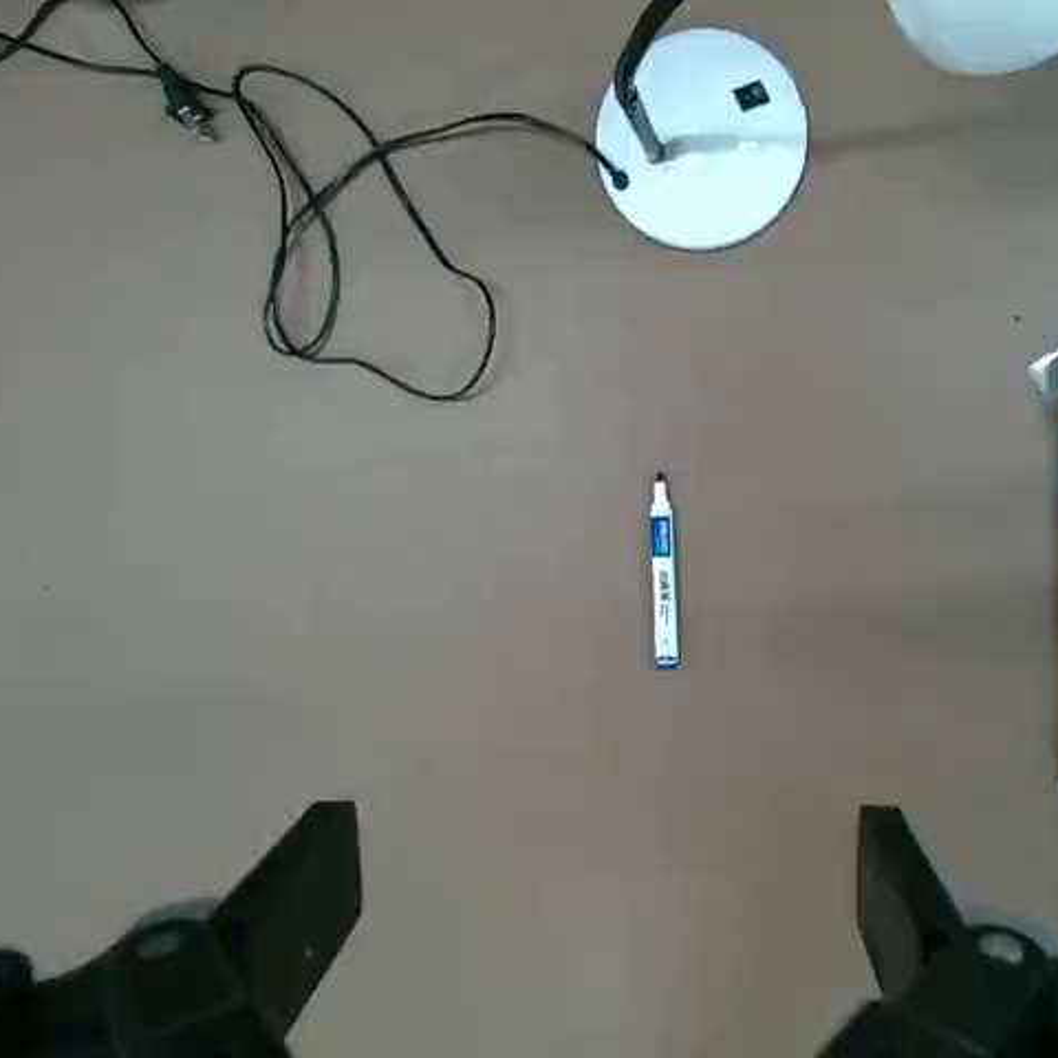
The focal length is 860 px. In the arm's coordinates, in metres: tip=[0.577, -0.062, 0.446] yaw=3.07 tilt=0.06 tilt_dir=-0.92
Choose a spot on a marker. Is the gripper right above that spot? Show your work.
Marker: pixel (662, 516)
Going straight down, the gripper lands at: (682, 561)
Error right in the picture ≈ -0.014 m
Error up in the picture ≈ 0.031 m
Picture right, in the arm's axes = (cos(yaw), sin(yaw)) = (cos(3.07), sin(3.07)) = (-0.997, 0.072)
Picture up, in the arm's axes = (-sin(yaw), cos(yaw)) = (-0.072, -0.997)
Move = error right × picture right + error up × picture up = -0.014 × (-0.997, 0.072) + 0.031 × (-0.072, -0.997) = (0.012, -0.032) m
Target = tip + move = (0.577, -0.062) + (0.012, -0.032) = (0.589, -0.094) m
Distance to move = √(0.012² + (-0.032)²) = 0.034 m
Lined up (within 0.02 m)? 0.034 ≥ 0.02, so no
